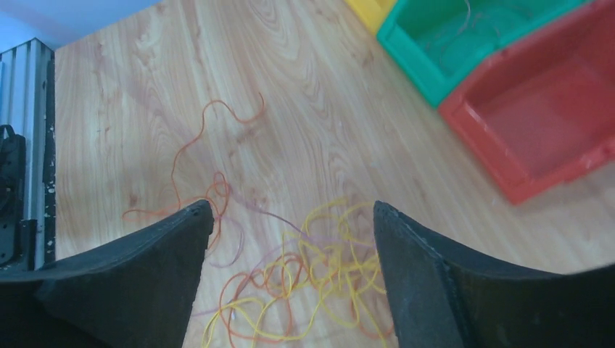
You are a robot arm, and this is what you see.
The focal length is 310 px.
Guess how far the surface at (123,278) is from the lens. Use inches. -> Close to 3.1 inches.
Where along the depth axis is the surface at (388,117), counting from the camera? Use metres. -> Close to 0.365 metres.
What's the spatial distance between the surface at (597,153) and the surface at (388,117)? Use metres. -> roughly 0.187 metres
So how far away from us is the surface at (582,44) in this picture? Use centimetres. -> Approximately 32.0 centimetres.
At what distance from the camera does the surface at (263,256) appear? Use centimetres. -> I'd estimate 33.8 centimetres.
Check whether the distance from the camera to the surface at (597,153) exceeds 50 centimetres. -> No
